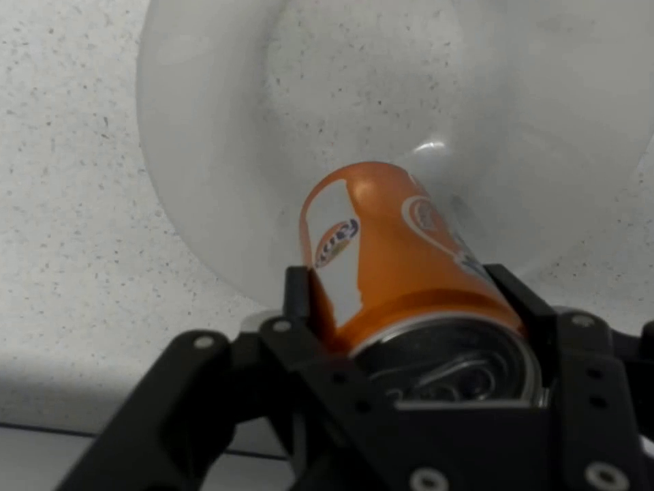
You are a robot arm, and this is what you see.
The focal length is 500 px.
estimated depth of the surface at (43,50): 0.238 metres
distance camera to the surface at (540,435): 0.089 metres
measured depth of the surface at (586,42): 0.261 metres
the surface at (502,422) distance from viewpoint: 0.092 metres
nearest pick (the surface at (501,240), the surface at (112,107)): The surface at (112,107)
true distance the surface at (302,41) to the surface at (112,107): 0.106 metres
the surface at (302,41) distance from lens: 0.250 metres
